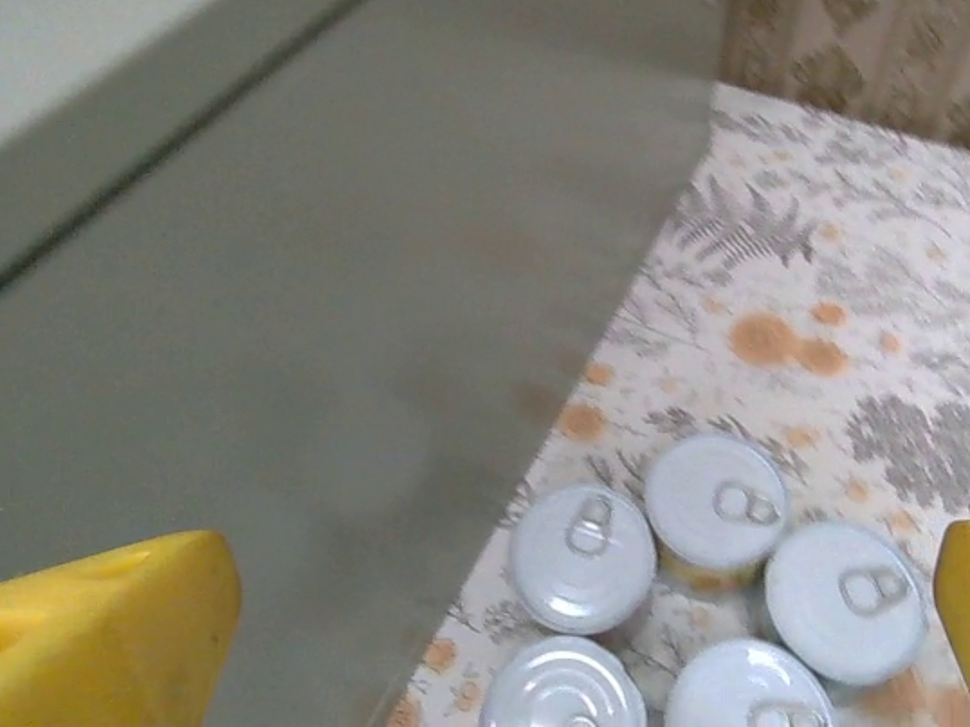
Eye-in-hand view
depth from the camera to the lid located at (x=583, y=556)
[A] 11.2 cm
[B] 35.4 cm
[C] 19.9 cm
[B] 35.4 cm
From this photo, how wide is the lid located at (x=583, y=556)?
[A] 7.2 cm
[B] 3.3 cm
[A] 7.2 cm
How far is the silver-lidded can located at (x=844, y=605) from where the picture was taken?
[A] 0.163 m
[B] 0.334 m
[B] 0.334 m
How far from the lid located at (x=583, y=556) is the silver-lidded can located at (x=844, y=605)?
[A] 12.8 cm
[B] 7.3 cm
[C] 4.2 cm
[A] 12.8 cm
